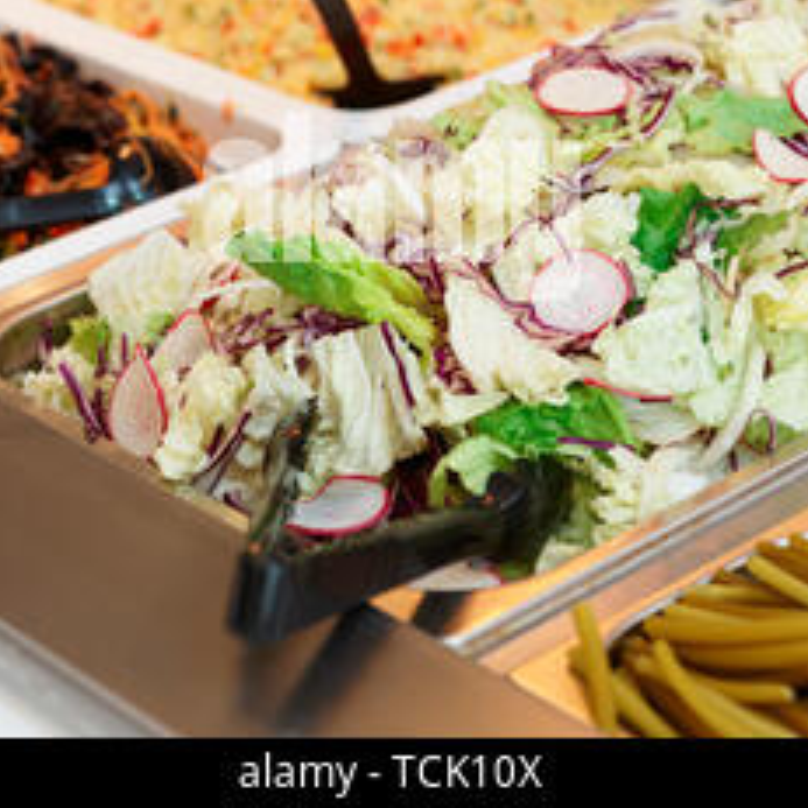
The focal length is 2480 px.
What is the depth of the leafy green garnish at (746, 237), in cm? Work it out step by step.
Opposite edges: (714, 248), (786, 216)
True size: about 2.6 cm
Apparent size = sqrt((786 - 714)^2 + (248 - 216)^2) = 79 px
Depth = focal length * true size / apparent size = 2480 * 2.6 / 79 = 81.6 cm
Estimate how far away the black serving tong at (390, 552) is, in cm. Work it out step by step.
Opposite edges: (252, 522), (556, 522)
True size: about 8.2 cm
Apparent size = 556 - 252 = 304 px
Depth = focal length * true size / apparent size = 2480 * 8.2 / 304 = 66.9 cm
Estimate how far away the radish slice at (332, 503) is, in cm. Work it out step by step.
Opposite edges: (292, 506), (391, 506)
True size: about 3.0 cm
Apparent size = 391 - 292 = 99 px
Depth = focal length * true size / apparent size = 2480 * 3.0 / 99 = 75.2 cm
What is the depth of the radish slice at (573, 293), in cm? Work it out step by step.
Opposite edges: (528, 293), (632, 293)
True size: about 3.2 cm
Apparent size = 632 - 528 = 104 px
Depth = focal length * true size / apparent size = 2480 * 3.2 / 104 = 76.3 cm
